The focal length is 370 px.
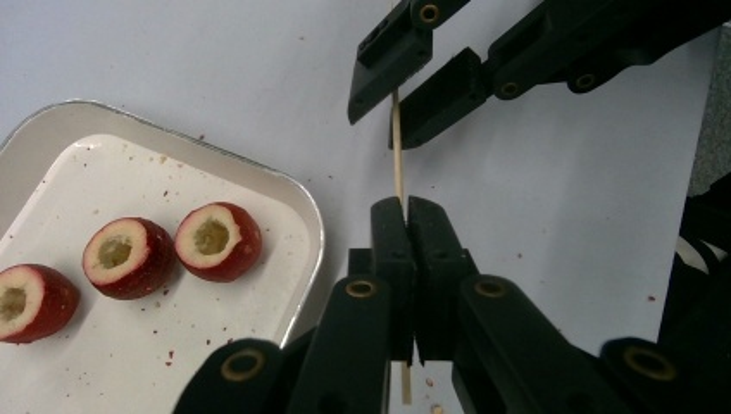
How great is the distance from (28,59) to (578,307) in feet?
0.956

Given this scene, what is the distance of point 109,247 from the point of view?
0.144 metres

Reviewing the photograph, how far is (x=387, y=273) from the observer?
7.5 centimetres

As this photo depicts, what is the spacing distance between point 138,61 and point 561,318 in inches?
9.14

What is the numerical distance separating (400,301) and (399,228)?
0.72 inches

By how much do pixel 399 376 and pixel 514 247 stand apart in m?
0.069

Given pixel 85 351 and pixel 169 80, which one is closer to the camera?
pixel 85 351

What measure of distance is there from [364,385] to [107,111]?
0.173m

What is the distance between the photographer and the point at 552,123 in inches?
6.58

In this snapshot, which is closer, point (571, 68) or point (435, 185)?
point (571, 68)

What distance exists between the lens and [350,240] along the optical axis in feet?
0.520

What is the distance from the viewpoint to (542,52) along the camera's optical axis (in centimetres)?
11.0

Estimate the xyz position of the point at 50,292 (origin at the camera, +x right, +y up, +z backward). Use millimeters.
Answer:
(-118, -33, -140)

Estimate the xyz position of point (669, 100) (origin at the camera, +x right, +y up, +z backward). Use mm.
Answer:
(137, 47, -166)

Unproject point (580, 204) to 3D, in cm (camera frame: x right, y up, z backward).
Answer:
(9.1, 0.1, -15.6)

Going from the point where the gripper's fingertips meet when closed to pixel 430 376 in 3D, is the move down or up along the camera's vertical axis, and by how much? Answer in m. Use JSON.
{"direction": "down", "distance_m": 0.058}

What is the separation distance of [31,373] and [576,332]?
8.47 inches

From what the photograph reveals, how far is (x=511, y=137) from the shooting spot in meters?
0.167

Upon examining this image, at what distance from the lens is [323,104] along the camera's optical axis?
0.178 metres

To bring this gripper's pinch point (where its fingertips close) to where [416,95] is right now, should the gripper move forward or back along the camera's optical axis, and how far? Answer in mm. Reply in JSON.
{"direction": "forward", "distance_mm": 30}

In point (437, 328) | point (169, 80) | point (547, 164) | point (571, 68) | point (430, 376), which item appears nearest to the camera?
point (437, 328)

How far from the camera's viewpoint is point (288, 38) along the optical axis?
0.190 meters

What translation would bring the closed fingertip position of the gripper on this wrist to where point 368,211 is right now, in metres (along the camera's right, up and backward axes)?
(-0.009, 0.004, -0.049)

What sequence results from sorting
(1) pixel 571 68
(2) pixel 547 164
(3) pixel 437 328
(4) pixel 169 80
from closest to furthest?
1. (3) pixel 437 328
2. (1) pixel 571 68
3. (2) pixel 547 164
4. (4) pixel 169 80

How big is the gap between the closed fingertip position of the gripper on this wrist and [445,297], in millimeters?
41

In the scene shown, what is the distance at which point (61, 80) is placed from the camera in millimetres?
192

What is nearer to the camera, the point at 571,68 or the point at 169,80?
the point at 571,68
